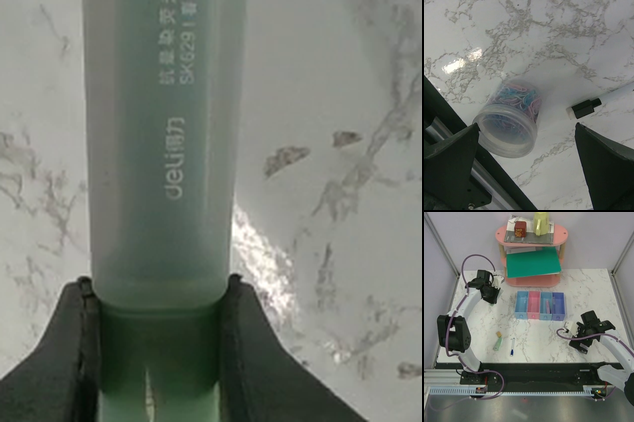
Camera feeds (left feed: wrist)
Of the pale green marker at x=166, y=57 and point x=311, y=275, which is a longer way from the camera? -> Point x=311, y=275
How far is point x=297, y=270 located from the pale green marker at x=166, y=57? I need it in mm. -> 179 millimetres
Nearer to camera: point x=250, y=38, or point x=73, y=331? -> Point x=73, y=331
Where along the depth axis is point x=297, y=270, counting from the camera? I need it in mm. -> 276 millimetres
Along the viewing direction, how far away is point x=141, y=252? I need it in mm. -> 117 millimetres
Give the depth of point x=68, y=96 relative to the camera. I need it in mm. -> 258 millimetres
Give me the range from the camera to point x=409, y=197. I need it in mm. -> 266 millimetres
